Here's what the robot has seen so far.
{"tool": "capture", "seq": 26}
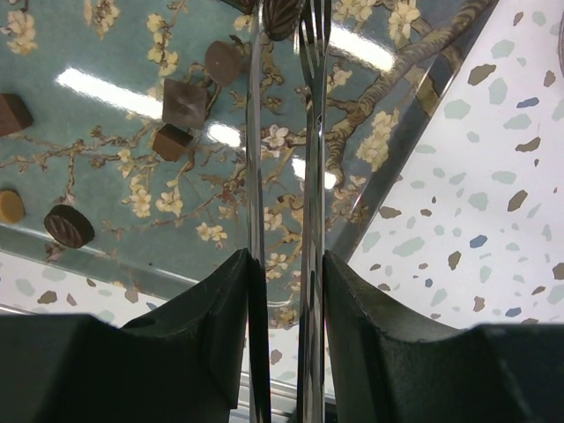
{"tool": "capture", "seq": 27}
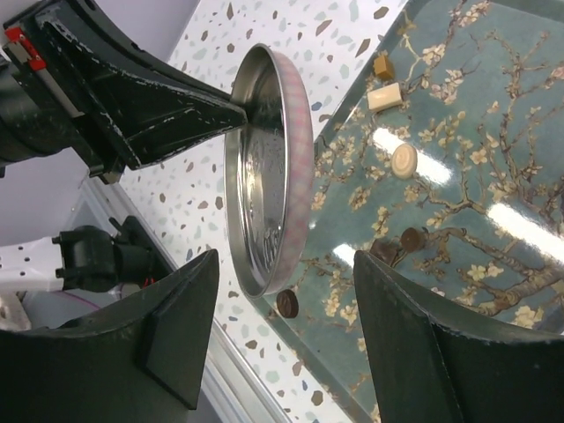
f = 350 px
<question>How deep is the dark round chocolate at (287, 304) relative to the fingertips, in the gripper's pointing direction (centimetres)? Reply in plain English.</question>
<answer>Something like 10.8 centimetres.</answer>
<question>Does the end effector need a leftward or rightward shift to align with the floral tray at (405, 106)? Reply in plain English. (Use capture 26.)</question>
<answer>Pretty sure it's right.</answer>
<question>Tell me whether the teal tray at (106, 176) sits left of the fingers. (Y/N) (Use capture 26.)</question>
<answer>Y</answer>
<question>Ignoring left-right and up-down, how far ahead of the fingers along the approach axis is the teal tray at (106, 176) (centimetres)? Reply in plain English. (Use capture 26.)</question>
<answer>The teal tray at (106, 176) is 10.4 centimetres ahead.</answer>
